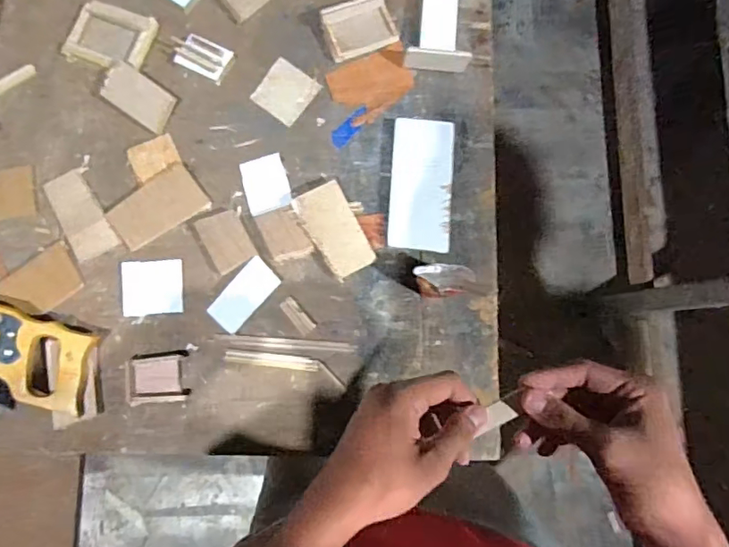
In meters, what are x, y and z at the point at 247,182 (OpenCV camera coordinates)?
(-0.150, -0.116, 0.671)

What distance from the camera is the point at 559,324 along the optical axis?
4.609ft

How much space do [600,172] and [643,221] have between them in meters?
0.32

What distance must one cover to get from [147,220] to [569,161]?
1.27m

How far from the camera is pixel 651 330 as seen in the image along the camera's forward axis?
4.039 feet

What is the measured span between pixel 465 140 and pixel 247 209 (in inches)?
11.39

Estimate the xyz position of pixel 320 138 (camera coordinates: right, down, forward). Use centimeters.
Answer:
(-5.8, -17.4, 68.4)

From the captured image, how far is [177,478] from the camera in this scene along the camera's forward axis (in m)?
1.36

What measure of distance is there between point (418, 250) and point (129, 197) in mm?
370

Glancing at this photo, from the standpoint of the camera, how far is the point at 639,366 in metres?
1.25

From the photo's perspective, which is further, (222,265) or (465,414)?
(222,265)

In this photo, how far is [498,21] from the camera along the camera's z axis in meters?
1.64

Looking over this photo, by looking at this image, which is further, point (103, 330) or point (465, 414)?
point (103, 330)

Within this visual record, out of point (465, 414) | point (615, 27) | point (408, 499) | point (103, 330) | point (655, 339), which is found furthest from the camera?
point (615, 27)

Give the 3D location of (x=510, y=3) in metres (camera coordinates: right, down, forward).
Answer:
(0.439, -0.817, 1.623)

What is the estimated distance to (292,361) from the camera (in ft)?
2.12

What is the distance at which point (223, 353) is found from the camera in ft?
2.11

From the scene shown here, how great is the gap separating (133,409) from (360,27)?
1.807 feet

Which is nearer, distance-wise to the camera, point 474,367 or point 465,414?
point 465,414

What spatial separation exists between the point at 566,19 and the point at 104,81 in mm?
1439

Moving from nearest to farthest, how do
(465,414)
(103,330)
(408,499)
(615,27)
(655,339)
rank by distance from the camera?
(408,499) < (465,414) < (103,330) < (655,339) < (615,27)

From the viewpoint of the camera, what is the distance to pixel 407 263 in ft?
2.17

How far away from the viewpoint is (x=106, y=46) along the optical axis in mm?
682
